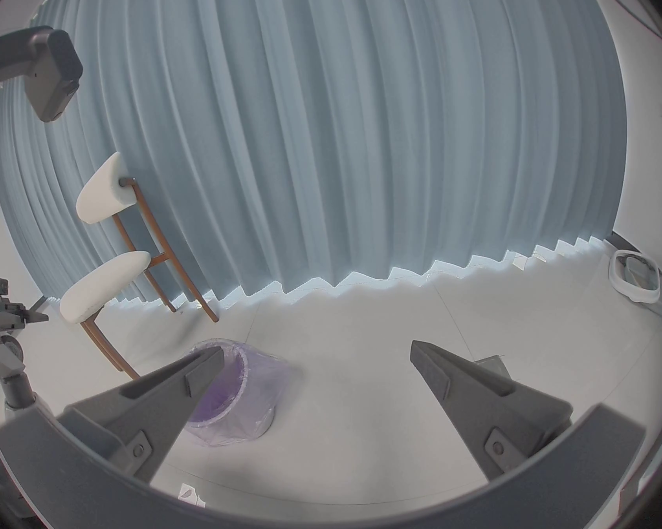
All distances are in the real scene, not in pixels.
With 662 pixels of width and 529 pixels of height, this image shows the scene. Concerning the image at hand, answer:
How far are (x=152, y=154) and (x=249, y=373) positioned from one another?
827 mm

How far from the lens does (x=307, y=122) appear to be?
20.39 inches

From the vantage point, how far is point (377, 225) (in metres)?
0.73

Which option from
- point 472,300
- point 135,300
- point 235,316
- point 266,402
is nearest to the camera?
point 266,402

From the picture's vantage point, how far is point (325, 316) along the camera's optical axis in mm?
797

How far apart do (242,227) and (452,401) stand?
0.85 m

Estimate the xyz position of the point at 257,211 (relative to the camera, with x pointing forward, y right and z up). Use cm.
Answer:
(68.5, -26.5, 18.9)

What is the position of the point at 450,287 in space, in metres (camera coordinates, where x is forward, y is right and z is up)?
(0.778, 0.497, -0.098)

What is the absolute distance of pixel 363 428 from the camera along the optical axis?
44.5cm

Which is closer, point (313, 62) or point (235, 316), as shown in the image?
point (313, 62)

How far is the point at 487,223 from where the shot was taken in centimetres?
69.1

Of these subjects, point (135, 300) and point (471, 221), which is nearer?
point (471, 221)

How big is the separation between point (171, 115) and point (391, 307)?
1.13 meters

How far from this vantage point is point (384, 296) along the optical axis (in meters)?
0.83

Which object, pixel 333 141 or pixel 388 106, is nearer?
pixel 388 106

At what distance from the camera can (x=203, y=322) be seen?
85.5cm

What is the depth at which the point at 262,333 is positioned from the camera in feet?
2.53

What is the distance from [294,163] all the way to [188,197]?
464 millimetres

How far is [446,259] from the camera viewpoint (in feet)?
2.72

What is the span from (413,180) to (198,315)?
3.682 feet

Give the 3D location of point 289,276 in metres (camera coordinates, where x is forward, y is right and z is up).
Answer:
(0.883, -0.181, -0.056)

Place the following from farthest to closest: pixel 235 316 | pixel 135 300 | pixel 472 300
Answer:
pixel 135 300 → pixel 235 316 → pixel 472 300

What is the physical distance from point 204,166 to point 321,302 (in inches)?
27.93
